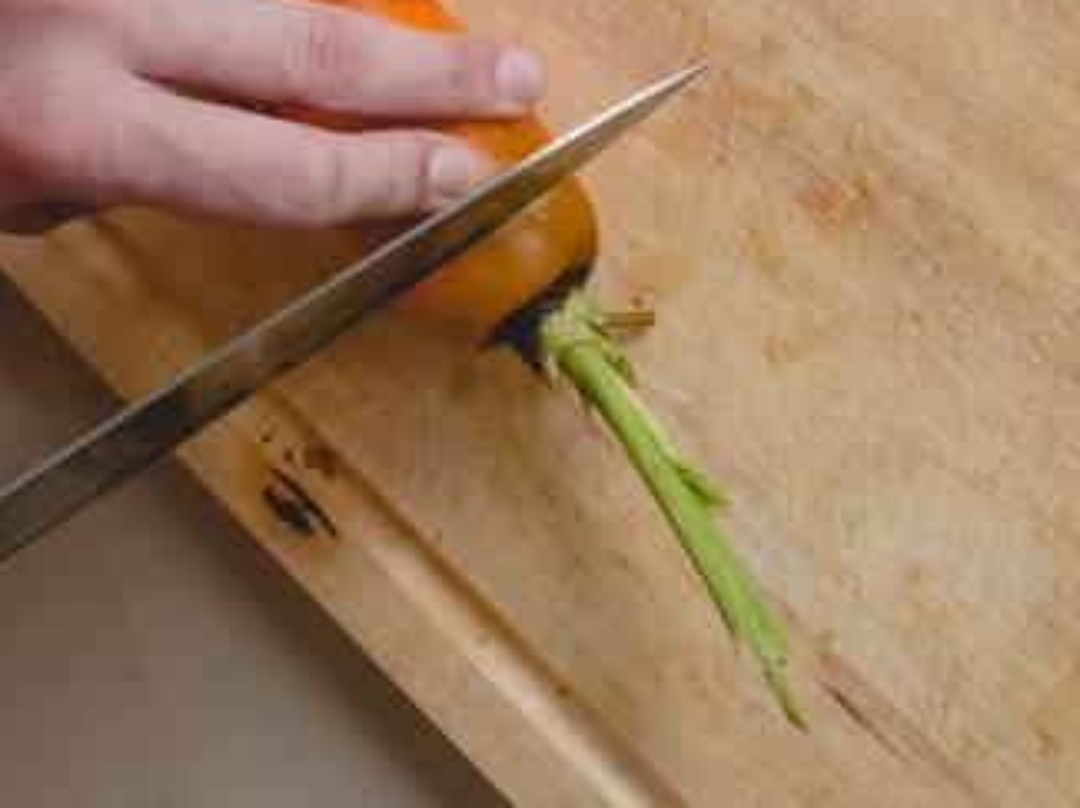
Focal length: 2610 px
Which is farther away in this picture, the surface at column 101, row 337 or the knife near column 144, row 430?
Farther: the surface at column 101, row 337

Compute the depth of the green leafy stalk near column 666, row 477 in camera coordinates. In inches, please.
It's roughly 20.0 in from the lens.

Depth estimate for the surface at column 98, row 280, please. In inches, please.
The depth is 22.1 in.

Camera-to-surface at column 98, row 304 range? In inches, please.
Roughly 22.1 in from the viewpoint.

